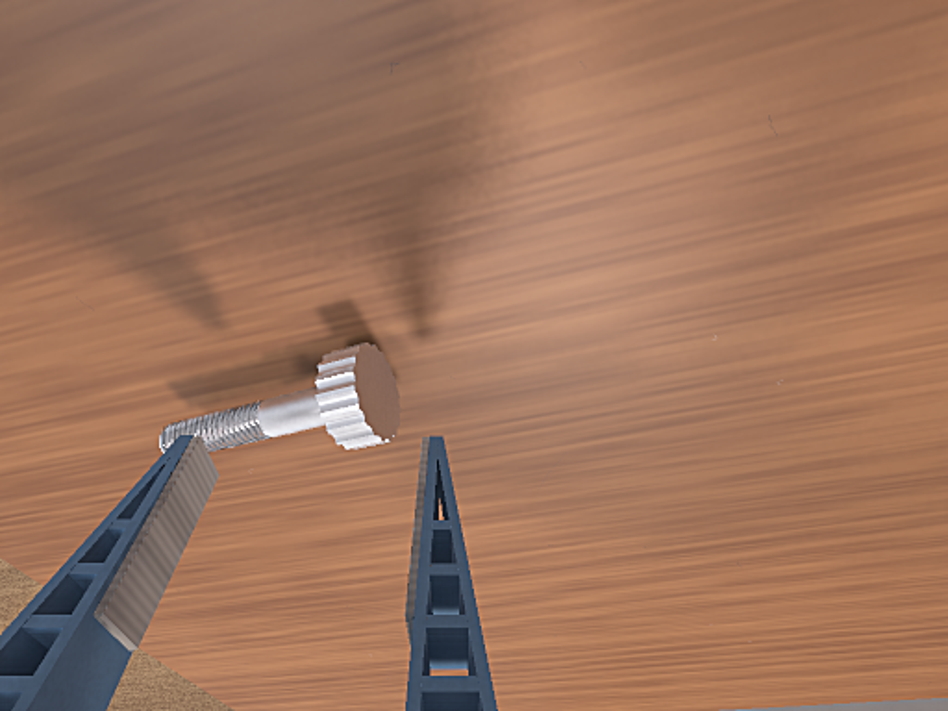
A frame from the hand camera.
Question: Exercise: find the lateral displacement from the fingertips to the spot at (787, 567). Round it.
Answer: Right by 15cm

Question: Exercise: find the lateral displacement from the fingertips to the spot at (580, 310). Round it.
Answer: Right by 6cm

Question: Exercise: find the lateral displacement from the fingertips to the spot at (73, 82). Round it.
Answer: Left by 4cm

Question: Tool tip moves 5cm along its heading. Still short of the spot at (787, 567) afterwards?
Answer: Nope

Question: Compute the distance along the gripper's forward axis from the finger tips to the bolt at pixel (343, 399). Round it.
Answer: 1cm

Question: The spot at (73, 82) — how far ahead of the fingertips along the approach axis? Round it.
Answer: 3cm

